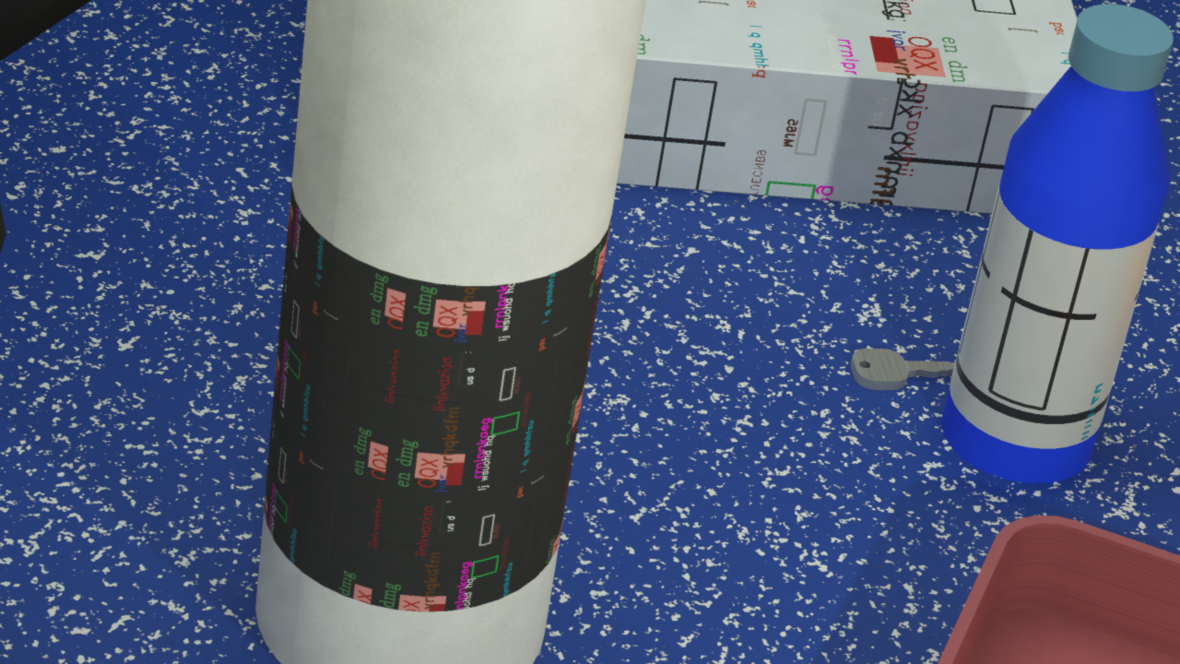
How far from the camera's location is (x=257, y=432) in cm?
100.7

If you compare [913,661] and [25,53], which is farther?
[25,53]

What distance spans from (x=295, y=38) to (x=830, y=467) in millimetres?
302

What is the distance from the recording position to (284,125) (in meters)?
1.152

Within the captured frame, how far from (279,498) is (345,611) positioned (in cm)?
3.7

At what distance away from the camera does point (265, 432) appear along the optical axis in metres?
1.007

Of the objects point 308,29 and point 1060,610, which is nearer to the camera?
point 308,29

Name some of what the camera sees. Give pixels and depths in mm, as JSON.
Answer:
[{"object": "key", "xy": [892, 369], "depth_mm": 1072}]

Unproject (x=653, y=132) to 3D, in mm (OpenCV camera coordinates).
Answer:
(23, -73, 1136)

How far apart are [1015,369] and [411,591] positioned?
237 mm

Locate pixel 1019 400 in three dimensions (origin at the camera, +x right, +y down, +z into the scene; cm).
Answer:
(14.0, 2.2, 101.8)

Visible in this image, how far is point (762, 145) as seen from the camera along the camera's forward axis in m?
1.141

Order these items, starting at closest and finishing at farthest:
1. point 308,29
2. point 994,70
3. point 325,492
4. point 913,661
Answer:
point 308,29
point 325,492
point 913,661
point 994,70

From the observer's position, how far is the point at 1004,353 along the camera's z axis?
1.012 meters

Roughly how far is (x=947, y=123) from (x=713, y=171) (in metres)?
0.087

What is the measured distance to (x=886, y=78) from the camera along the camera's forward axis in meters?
1.127

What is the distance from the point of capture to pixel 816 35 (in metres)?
1.144

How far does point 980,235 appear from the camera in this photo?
3.781 ft
